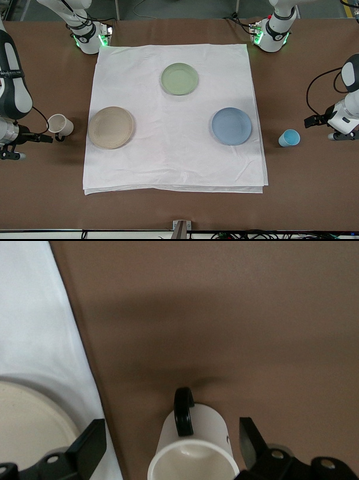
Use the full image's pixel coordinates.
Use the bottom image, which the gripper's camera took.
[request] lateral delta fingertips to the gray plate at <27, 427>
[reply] Left 21.3 cm.
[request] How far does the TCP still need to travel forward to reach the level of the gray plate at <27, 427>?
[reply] Approx. 14.7 cm.
